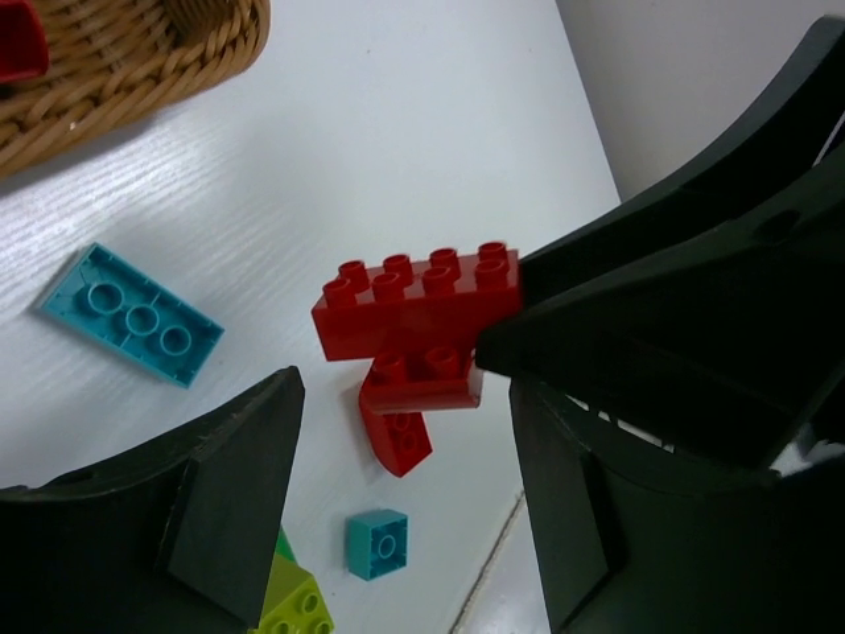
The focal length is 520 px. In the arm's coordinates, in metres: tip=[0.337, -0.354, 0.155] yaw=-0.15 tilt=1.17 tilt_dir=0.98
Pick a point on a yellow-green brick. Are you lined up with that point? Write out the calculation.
Yellow-green brick: pixel (295, 606)
Going straight down, the gripper lands at: (400, 382)
Gap right in the image ≈ 0.024 m (measured in the arm's xy plane; from this camera angle, the point appears left of the landing spot)
Gap up in the image ≈ -0.098 m
Image right, in the arm's axes = (cos(yaw), sin(yaw)) = (cos(-0.15), sin(-0.15)) = (0.989, -0.149)
Image up, in the arm's axes = (-sin(yaw), cos(yaw)) = (0.149, 0.989)
Move = gap right · image right + gap up · image up = 0.024 · (0.989, -0.149) + (-0.098) · (0.149, 0.989) = (0.009, -0.100) m
New position = tip + move = (0.337, -0.354) + (0.009, -0.100) = (0.346, -0.454) m
Length of the move = √(0.009² + (-0.100)²) = 0.100 m
Lined up (within 0.02 m)? 0.100 ≥ 0.02, so no
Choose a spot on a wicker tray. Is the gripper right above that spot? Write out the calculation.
Wicker tray: pixel (115, 53)
Going straight down, the gripper lands at: (400, 382)
Gap right in the image ≈ -0.050 m
Gap up in the image ≈ 0.138 m
Image right, in the arm's axes = (cos(yaw), sin(yaw)) = (cos(-0.15), sin(-0.15)) = (0.989, -0.149)
Image up, in the arm's axes = (-sin(yaw), cos(yaw)) = (0.149, 0.989)
Move = gap right · image right + gap up · image up = -0.050 · (0.989, -0.149) + 0.138 · (0.149, 0.989) = (-0.029, 0.144) m
New position = tip + move = (0.337, -0.354) + (-0.029, 0.144) = (0.308, -0.210) m
Length of the move = √((-0.029)² + 0.144²) = 0.147 m
Lined up (within 0.02 m)? 0.147 ≥ 0.02, so no
